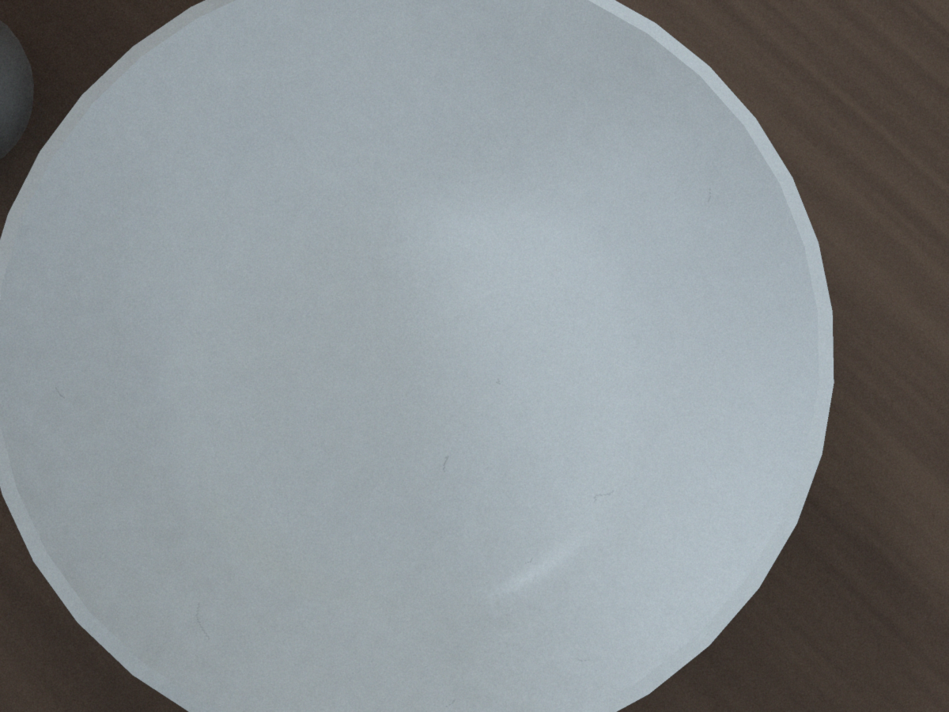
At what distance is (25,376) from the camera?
1.267ft

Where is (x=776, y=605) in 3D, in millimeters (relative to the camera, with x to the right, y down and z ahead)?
(64, 53, 405)

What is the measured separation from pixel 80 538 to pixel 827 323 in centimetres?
15.6

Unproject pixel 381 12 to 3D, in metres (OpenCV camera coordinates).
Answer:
(-0.020, -0.075, 0.413)

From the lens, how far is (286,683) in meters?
0.376

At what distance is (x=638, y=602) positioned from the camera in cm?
38.4

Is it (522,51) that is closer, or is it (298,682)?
(298,682)

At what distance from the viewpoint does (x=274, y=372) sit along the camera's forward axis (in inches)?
16.34

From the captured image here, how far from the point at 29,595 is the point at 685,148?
170 millimetres

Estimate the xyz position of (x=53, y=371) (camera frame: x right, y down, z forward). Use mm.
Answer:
(-87, 3, 393)

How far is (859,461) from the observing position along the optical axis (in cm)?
41.4

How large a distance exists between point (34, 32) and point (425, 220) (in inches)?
4.08

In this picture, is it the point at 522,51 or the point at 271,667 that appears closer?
the point at 271,667

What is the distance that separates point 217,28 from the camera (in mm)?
404

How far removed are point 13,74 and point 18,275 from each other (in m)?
0.049

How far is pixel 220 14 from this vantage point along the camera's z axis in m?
0.403

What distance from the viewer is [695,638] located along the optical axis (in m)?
0.364

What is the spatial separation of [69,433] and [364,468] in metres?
0.063

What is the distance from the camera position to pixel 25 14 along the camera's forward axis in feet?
1.456

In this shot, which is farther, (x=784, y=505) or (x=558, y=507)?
(x=558, y=507)

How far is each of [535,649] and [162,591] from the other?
77 mm
